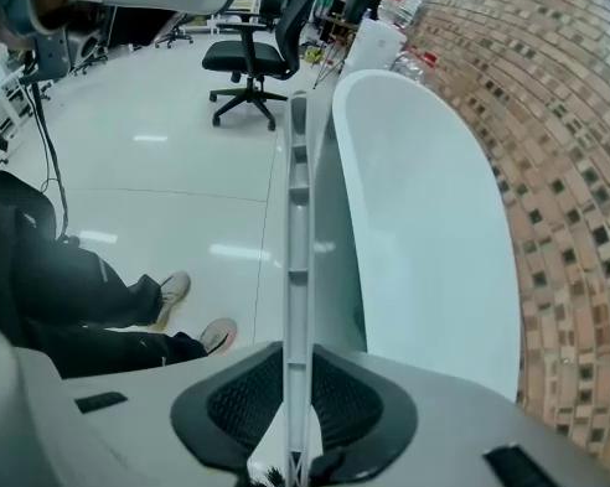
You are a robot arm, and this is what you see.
> Need depth of the point at (291,229) from the camera.
[A] 212 mm
[B] 116 mm
[B] 116 mm
> For this image, determine the depth of the point at (293,338).
[A] 21 mm
[B] 60 mm
[C] 99 mm
[D] 36 mm
[C] 99 mm
> How much is the distance from the point at (293,338) to the point at (408,118)?
[A] 788 mm
[B] 3411 mm
[C] 1639 mm
[A] 788 mm
> Let me know the depth of the point at (239,174).
[A] 1015 mm
[B] 1591 mm
[A] 1015 mm
